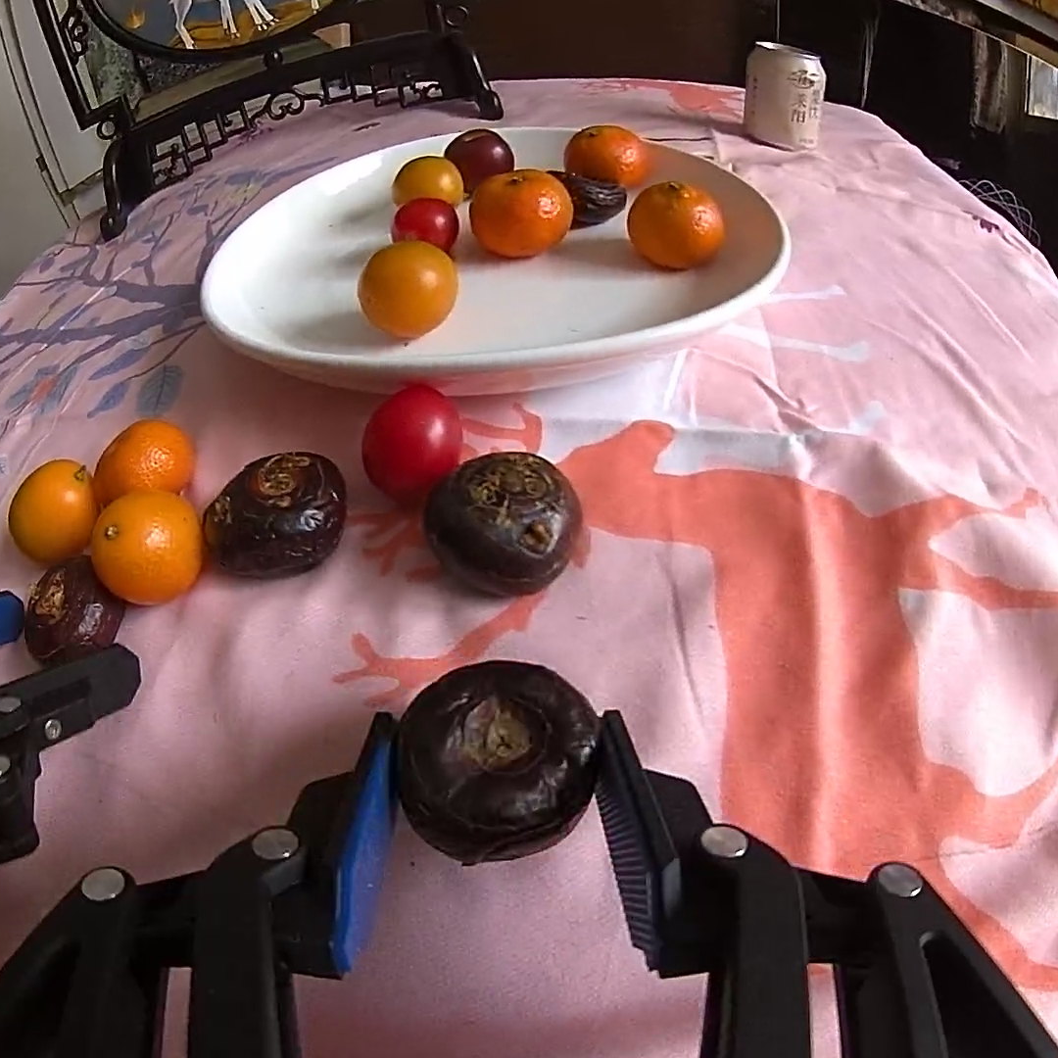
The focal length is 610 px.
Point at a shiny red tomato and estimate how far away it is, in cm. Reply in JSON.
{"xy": [414, 430], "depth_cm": 16.2}
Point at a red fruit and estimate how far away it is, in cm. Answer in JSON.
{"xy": [480, 151], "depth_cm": 26.1}
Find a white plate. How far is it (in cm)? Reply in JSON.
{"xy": [578, 311], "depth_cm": 21.8}
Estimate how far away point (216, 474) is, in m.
0.197
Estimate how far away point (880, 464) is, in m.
0.161
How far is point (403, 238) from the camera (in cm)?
23.3
